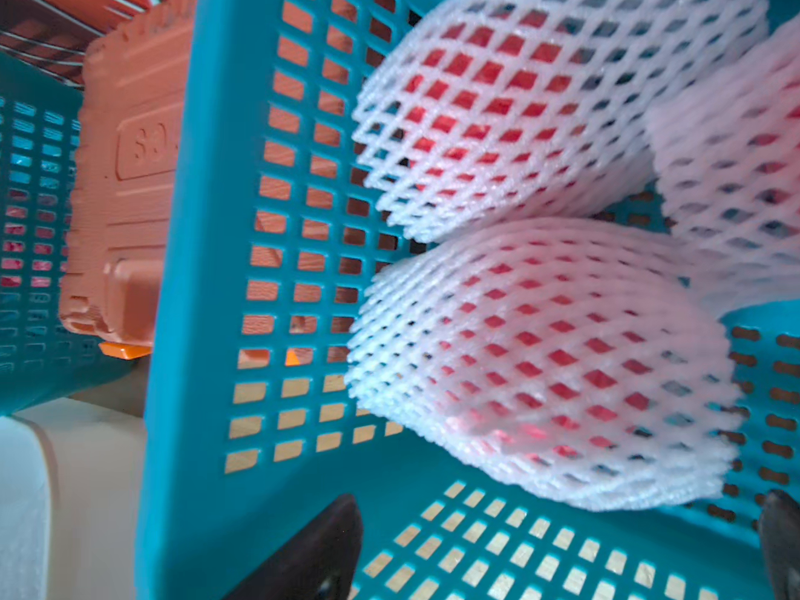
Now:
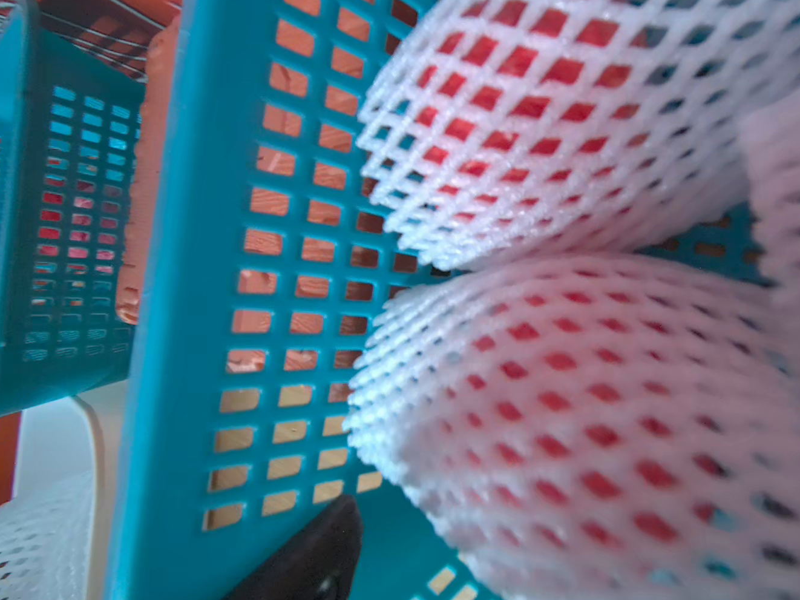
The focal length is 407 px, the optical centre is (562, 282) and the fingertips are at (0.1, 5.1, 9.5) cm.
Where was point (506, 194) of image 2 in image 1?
[482, 172]
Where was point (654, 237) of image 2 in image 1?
[594, 205]
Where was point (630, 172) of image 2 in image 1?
[574, 153]
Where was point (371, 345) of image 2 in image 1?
[364, 311]
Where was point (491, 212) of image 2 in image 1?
[470, 187]
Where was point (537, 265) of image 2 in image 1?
[508, 225]
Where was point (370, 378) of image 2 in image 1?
[368, 335]
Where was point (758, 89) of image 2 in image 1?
[659, 93]
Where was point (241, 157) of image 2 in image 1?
[251, 150]
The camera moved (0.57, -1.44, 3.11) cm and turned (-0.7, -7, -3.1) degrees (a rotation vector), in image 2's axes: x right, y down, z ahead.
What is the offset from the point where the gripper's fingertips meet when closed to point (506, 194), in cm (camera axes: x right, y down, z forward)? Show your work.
Match in image 1: (482, 172)
Lens distortion: small
With the camera's turn undone = (482, 172) rotated by (0.7, 7, 3.1) degrees = (539, 166)
Parallax in x = 539 - 506 = 33 px
Pixels from centre = 539 - 562 = -23 px
Depth = (focal length × move right - pixels from centre × move ahead) / parallax = (407 × 0.57 - (-23) × 3.11) / 33 = (231.99 - (-71.53)) / 33 = 303.52 / 33 = 9.2 cm
Right of the camera ≈ -1.3 cm
Down from the camera ≈ -1.8 cm
Offset = (right, down, depth) - fingertips = (-1.3, -1.8, 9.2) - (0.1, 5.1, 9.5) = (-1.4, -6.9, -0.3) cm
Between the fingers? no
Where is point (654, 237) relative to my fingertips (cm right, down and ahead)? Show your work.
Match in image 1: (594, 205)
Lens distortion: small, but non-square pixels can throw off triangulation
Depth ≈ 11.0 cm
Right of the camera = (x - centre x) × depth / focal length = (654 - 562) × 11.0 / 407 = 2.5 cm
Down from the camera = (y - centre y) × depth / focal length = (237 - 282) × 11.0 / 407 = -1.2 cm
Offset = (right, down, depth) - fingertips = (2.5, -1.2, 11.0) - (0.1, 5.1, 9.5) = (2.4, -6.3, 1.5) cm
Between the fingers? no
